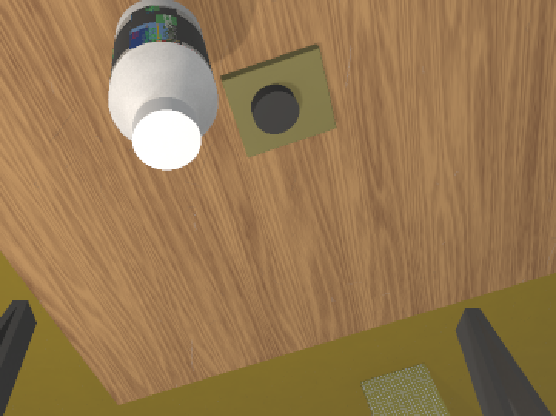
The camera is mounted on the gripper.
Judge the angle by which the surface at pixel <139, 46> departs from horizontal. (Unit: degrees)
89 degrees.
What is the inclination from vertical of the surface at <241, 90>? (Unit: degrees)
90 degrees.
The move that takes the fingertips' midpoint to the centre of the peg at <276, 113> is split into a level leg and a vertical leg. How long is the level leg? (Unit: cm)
9.2 centimetres.
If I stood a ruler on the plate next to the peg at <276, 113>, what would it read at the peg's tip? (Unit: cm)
1.2 centimetres.
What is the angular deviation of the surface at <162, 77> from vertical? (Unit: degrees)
29 degrees.
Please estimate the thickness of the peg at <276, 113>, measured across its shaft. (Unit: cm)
3.0 centimetres.
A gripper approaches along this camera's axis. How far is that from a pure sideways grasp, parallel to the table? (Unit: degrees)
52 degrees.
